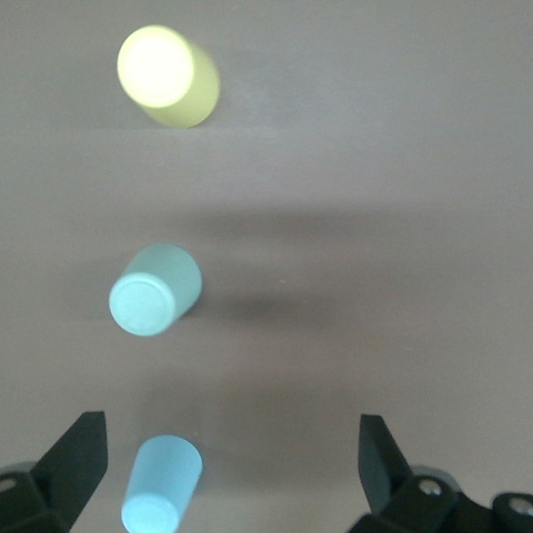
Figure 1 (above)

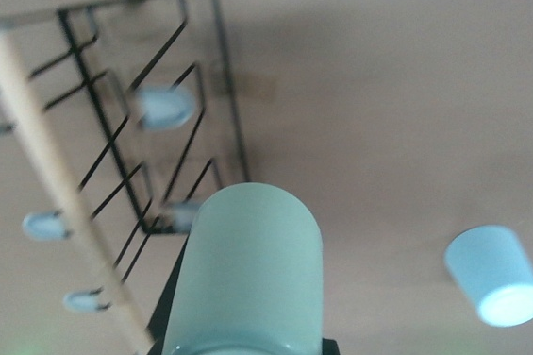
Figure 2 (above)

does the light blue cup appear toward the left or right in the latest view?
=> Right.
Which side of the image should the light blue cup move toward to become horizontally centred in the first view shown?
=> Right.
